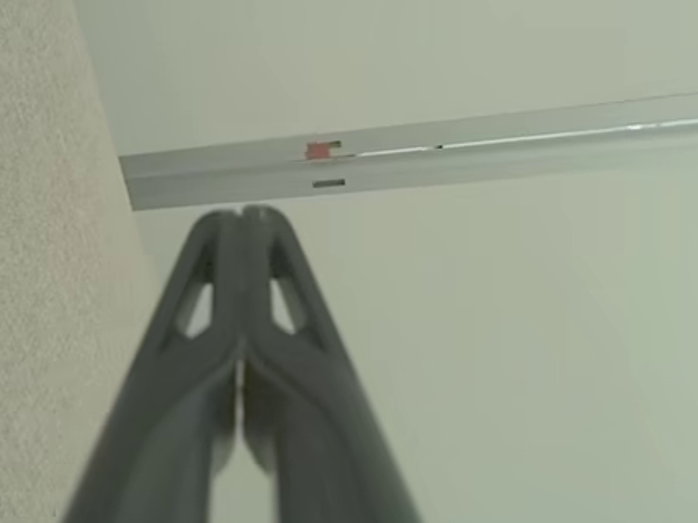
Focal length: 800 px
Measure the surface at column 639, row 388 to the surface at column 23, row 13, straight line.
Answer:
approx. 0.854 m
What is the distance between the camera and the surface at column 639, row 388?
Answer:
approx. 0.999 m
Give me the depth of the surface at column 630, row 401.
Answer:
approx. 1.010 m
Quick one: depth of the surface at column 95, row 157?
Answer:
approx. 0.428 m
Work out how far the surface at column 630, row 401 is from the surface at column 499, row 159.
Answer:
approx. 0.360 m
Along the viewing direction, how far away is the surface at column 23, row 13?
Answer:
approx. 0.339 m
